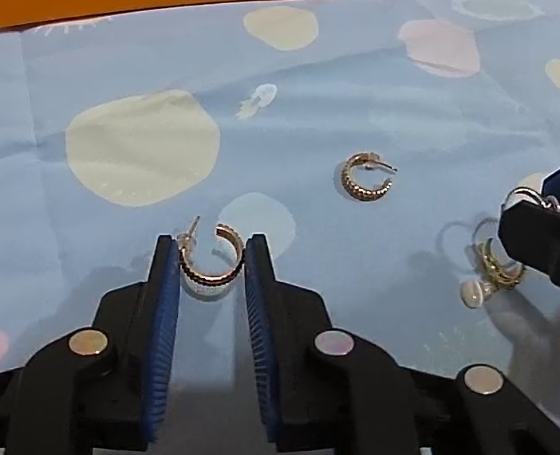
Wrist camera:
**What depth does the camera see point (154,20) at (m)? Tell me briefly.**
In this image, the depth of point (154,20) is roughly 0.199 m.

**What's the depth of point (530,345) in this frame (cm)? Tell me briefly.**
Point (530,345) appears at a camera distance of 14.8 cm.

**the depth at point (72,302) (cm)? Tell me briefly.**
The camera is separated from point (72,302) by 13.3 cm.

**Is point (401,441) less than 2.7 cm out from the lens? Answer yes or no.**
no

